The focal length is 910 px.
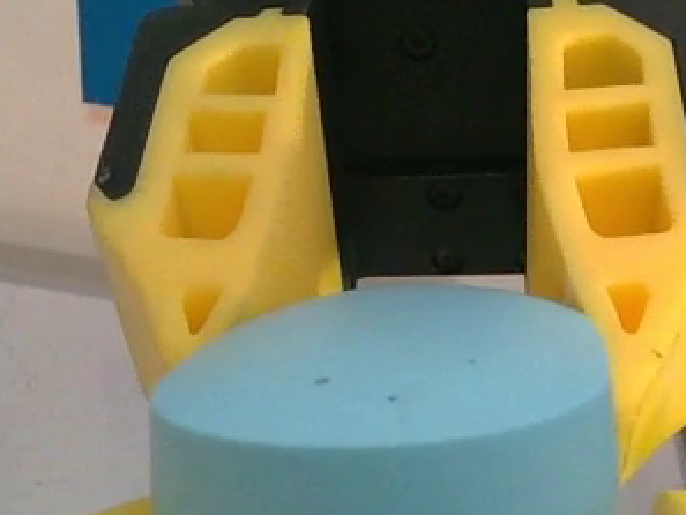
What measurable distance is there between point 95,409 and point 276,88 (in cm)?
52.5

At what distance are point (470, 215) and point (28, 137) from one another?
65.4 centimetres

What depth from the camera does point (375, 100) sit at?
15.8cm

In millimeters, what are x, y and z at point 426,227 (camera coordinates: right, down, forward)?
(16, -6, 170)

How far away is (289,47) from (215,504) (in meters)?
0.07

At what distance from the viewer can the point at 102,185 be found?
0.12 metres

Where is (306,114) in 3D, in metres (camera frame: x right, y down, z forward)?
(-0.005, -0.020, 0.124)

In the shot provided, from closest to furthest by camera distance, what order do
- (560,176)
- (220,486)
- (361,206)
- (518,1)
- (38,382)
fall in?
(220,486)
(560,176)
(518,1)
(361,206)
(38,382)

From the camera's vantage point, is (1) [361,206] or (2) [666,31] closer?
(2) [666,31]

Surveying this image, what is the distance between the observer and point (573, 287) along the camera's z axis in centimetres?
9.8

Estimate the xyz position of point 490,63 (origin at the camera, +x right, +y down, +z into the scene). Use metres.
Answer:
(0.025, -0.033, 0.152)

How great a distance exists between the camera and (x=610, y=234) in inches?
4.37

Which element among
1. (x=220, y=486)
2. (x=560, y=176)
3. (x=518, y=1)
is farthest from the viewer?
(x=518, y=1)

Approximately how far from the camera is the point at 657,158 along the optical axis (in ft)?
0.35

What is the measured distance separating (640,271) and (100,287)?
72.9 centimetres

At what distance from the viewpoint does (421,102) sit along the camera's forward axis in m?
0.16

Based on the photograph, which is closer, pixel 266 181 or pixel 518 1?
pixel 266 181

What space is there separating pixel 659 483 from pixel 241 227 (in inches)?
21.23

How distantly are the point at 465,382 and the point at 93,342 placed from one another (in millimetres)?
627

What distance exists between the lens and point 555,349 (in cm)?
8.1

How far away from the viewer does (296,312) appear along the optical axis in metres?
0.09

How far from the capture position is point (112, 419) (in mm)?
606

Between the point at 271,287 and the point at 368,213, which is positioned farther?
the point at 368,213
